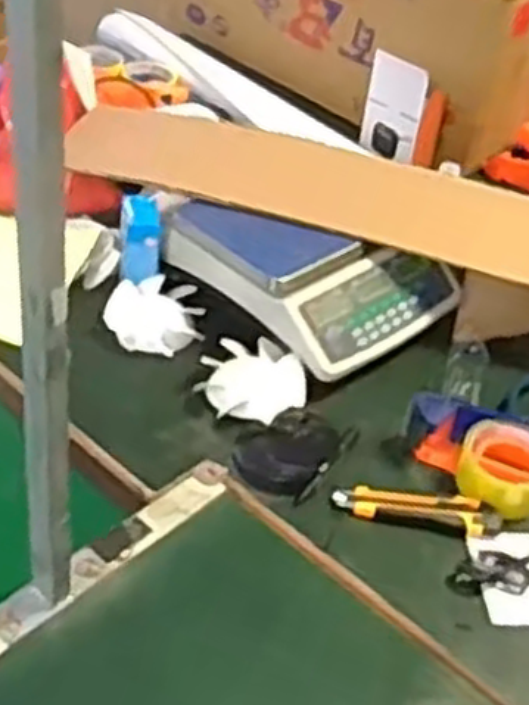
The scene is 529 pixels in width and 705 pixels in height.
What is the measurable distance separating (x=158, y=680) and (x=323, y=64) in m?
1.029

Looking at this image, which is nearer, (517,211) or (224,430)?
(224,430)

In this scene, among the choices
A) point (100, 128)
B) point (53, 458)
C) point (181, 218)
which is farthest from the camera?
point (100, 128)

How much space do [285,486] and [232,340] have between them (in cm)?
19.5

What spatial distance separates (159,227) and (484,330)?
0.398m

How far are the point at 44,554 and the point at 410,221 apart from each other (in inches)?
24.85

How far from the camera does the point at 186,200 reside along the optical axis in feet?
3.891

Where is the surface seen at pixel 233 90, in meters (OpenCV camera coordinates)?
(-0.047, -0.404, 1.553)

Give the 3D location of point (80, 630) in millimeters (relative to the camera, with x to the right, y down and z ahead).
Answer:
(-148, 222, 853)

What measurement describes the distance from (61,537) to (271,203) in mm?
582

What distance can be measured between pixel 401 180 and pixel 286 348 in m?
0.303

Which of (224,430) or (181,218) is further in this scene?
(181,218)

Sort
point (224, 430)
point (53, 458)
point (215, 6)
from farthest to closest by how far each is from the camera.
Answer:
1. point (215, 6)
2. point (224, 430)
3. point (53, 458)

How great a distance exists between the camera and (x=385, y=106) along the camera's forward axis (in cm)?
141.8

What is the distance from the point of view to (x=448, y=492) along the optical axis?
3.385 ft

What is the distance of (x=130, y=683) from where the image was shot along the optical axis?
81.4 cm

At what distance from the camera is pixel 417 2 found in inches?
55.68

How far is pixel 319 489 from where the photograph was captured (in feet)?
3.313

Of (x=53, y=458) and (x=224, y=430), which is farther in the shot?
(x=224, y=430)

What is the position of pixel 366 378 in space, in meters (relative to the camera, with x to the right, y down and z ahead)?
(0.111, 0.027, 1.131)

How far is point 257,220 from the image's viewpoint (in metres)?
1.142

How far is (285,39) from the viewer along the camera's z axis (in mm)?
1574

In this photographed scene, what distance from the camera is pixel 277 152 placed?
131.1 centimetres
